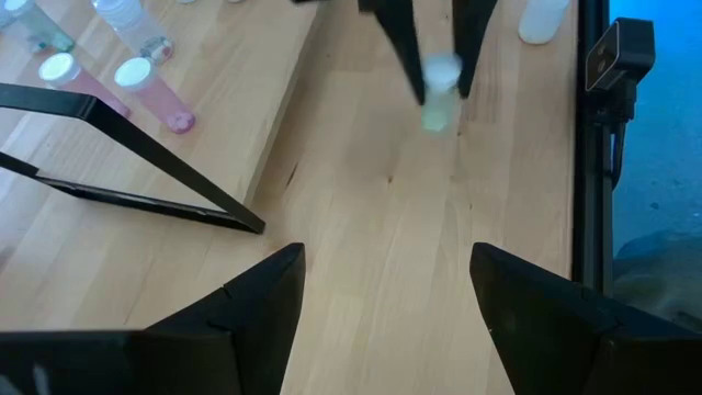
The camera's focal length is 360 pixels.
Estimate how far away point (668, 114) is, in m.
1.183
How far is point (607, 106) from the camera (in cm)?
28.8
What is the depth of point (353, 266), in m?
0.281
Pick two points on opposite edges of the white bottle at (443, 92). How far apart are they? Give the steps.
True size ≈ 2.1 cm
Edges: (426, 92), (456, 93)
Size in pixels = sqrt((456 - 426)^2 + (93 - 92)^2) = 30 px
